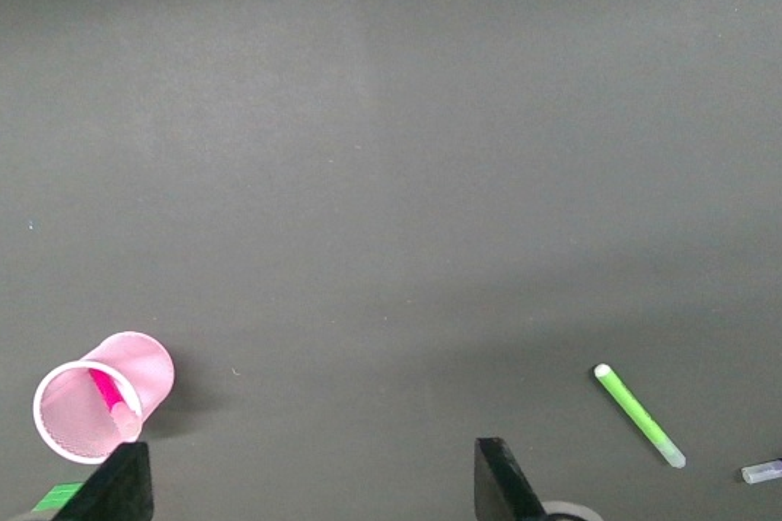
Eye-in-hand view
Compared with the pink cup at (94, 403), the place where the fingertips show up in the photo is lower.
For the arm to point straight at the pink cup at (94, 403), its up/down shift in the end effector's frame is 99 mm down.
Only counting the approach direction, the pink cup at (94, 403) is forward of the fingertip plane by 349 mm.
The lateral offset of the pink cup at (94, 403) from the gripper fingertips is 228 mm left.
